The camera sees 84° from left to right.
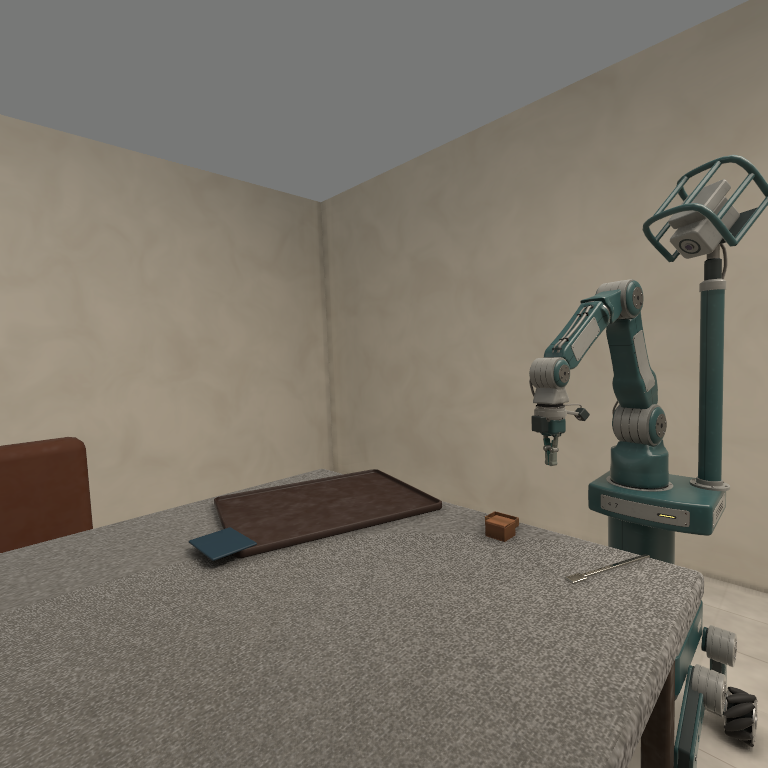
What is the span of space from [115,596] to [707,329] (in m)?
1.60

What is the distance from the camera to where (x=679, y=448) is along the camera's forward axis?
2.29 metres

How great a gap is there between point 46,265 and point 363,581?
3091mm

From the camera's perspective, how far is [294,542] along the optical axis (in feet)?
3.81

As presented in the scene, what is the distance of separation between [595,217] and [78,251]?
336.3 centimetres

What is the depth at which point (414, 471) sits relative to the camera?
368.0 centimetres

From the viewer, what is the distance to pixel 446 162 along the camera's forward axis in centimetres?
320.6

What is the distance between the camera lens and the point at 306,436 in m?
4.26

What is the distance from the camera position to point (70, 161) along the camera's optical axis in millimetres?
2870

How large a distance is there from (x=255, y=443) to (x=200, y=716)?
3376 millimetres

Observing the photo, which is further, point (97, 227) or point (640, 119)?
point (97, 227)

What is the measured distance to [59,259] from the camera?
2.84 metres

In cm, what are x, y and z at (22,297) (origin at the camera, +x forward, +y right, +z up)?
(271.2, -230.8, 55.2)

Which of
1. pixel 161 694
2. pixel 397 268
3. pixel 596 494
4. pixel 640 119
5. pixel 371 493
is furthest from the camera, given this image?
pixel 397 268

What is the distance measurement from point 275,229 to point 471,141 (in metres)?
1.90

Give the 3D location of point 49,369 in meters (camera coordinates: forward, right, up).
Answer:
(2.816, -2.217, 0.096)

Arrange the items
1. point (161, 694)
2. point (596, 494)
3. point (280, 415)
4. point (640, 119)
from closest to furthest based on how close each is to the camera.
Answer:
point (161, 694) → point (596, 494) → point (640, 119) → point (280, 415)

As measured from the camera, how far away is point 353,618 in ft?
2.73

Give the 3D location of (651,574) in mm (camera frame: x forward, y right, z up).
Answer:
(952, 599, -427)

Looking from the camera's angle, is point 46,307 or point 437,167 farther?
point 437,167

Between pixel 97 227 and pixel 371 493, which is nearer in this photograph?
pixel 371 493

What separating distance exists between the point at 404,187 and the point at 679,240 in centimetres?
276.6

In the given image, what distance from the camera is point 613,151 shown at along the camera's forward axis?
2.40 meters
